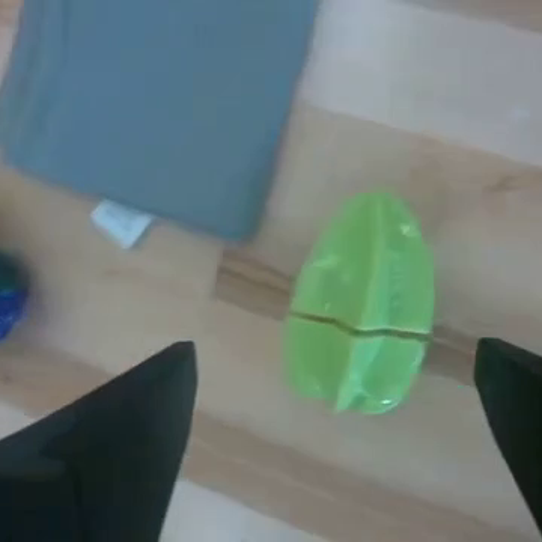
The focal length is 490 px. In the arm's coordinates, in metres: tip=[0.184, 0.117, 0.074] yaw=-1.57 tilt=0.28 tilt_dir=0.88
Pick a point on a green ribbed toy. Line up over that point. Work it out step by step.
Green ribbed toy: at (357, 328)
Going straight down, the gripper lands at: (359, 299)
Gap right in the picture ~ 0.000 m
Gap up in the picture ~ -0.010 m
Picture right, in the arm's axes = (cos(yaw), sin(yaw)) = (cos(-1.57), sin(-1.57)) = (0.001, -1.000)
Picture up, in the arm's axes = (-sin(yaw), cos(yaw)) = (1.000, 0.001)
Move = gap right * picture right + gap up * picture up = 0.000 * (0.001, -1.000) + (-0.010) * (1.000, 0.001) = (-0.010, 0.000) m
Goal = tip + move = (0.184, 0.117) + (-0.010, 0.000) = (0.174, 0.117) m
Distance to move = sqrt((-0.010)**2 + 0.000**2) = 0.010 m
Lined up to begin with (within 0.02 m)? 0.010 < 0.02, so yes
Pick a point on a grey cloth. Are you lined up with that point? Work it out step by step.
Grey cloth: at (143, 104)
Going straight down, the gripper lands at: (359, 299)
Gap right in the picture ~ -0.088 m
Gap up in the picture ~ 0.068 m
Picture right, in the arm's axes = (cos(yaw), sin(yaw)) = (cos(-1.57), sin(-1.57)) = (0.001, -1.000)
Picture up, in the arm's axes = (-sin(yaw), cos(yaw)) = (1.000, 0.001)
Move = gap right * picture right + gap up * picture up = -0.088 * (0.001, -1.000) + 0.068 * (1.000, 0.001) = (0.068, 0.088) m
Goal = tip + move = (0.184, 0.117) + (0.068, 0.088) = (0.252, 0.205) m
Distance to move = sqrt(0.068**2 + 0.088**2) = 0.111 m
Lined up (within 0.02 m)? 0.111 >= 0.02, so no
